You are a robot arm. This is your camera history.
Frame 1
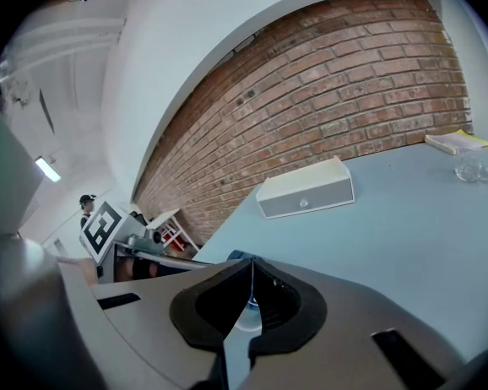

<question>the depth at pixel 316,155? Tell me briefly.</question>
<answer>Along the camera's viewing axis, pixel 316,155 is 501 millimeters out.</answer>
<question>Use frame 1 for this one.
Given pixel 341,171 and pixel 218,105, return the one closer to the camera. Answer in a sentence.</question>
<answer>Comparing pixel 341,171 and pixel 218,105, the smaller distance from the camera belongs to pixel 341,171.</answer>
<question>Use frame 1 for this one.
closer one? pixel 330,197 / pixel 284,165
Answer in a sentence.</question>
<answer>Between pixel 330,197 and pixel 284,165, the one more in the foreground is pixel 330,197.</answer>
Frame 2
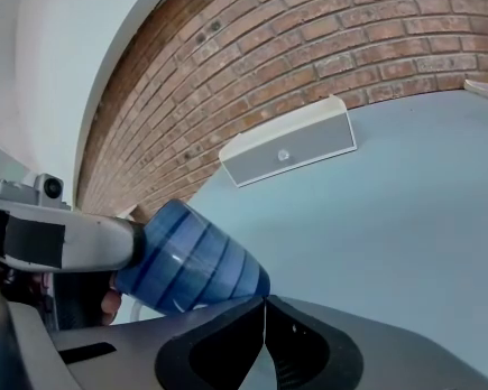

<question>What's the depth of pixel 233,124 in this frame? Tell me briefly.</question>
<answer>Pixel 233,124 is at a depth of 645 millimeters.</answer>
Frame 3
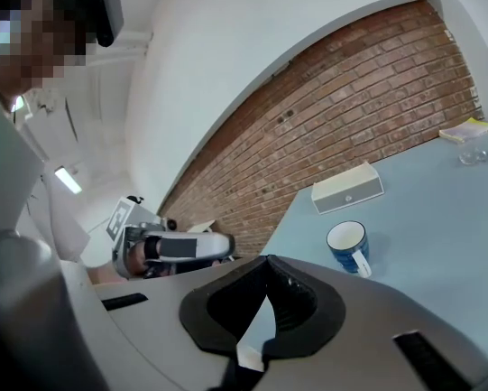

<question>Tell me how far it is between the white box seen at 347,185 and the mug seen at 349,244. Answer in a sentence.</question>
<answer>The distance from the white box seen at 347,185 to the mug seen at 349,244 is 273 millimeters.</answer>
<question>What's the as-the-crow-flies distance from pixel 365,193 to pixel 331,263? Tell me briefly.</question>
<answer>The 3D distance between pixel 365,193 and pixel 331,263 comes to 259 millimeters.</answer>
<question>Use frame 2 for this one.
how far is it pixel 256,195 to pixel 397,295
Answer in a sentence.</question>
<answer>The segment joining pixel 256,195 and pixel 397,295 has a length of 242 millimeters.</answer>
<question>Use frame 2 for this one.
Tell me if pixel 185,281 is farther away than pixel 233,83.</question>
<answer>no</answer>
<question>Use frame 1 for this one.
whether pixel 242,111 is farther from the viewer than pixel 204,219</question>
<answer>no</answer>
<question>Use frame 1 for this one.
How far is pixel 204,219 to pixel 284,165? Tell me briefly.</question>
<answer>The straight-line distance between pixel 204,219 and pixel 284,165 is 1002 millimeters.</answer>
